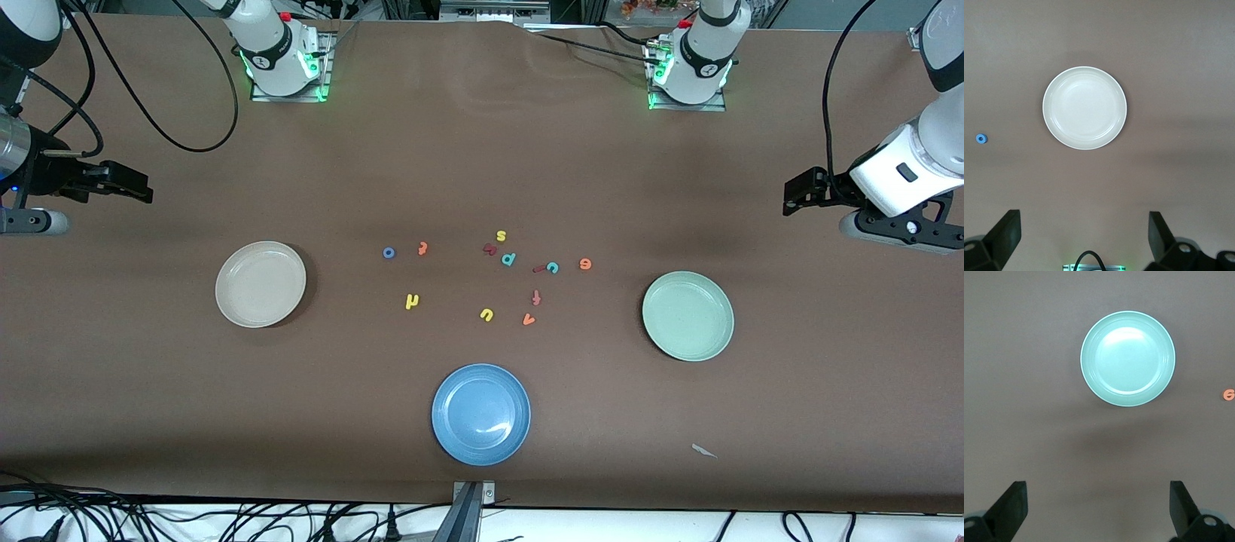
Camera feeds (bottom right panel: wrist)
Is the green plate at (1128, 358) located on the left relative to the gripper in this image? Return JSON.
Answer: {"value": false}
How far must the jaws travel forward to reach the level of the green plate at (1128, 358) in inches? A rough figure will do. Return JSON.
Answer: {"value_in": 14}
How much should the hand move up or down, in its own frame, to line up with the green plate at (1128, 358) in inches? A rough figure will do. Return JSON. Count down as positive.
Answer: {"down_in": -4}
